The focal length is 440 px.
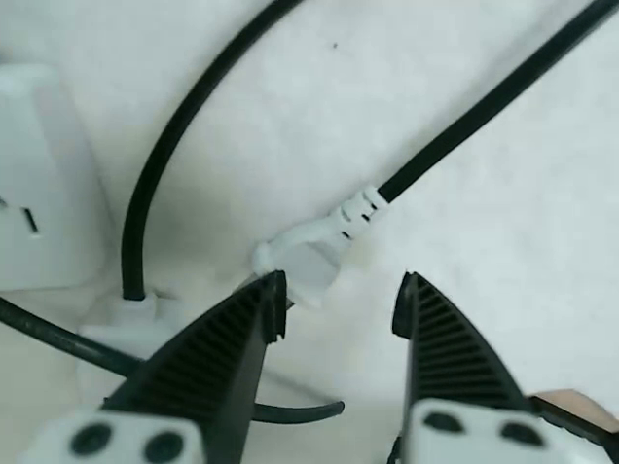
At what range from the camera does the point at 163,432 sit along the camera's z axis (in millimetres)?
73

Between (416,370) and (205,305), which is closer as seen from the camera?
(416,370)

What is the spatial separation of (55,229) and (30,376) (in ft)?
0.223

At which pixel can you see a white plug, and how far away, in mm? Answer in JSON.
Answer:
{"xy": [307, 260], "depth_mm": 129}

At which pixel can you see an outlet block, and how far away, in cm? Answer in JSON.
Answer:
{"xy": [36, 185], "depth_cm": 10.4}

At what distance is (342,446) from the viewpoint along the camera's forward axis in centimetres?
18.8

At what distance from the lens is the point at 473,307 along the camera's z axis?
15.1cm

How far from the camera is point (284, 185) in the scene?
0.118 m

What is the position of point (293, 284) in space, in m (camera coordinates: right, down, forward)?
(-0.005, 0.016, 0.133)

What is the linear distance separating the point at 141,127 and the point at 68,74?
0.019 m

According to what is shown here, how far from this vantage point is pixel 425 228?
12.9 cm

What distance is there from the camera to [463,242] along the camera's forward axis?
133mm

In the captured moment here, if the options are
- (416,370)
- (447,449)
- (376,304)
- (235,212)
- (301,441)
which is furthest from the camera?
(301,441)

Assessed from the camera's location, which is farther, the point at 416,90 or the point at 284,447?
the point at 284,447

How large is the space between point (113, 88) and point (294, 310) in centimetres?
8.3

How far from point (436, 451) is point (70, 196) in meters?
0.098

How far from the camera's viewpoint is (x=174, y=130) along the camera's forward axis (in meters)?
0.109

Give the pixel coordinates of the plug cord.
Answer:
[484, 107]

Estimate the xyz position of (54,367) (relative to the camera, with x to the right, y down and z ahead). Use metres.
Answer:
(-0.085, 0.045, 0.148)

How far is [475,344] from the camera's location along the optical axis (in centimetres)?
9.8
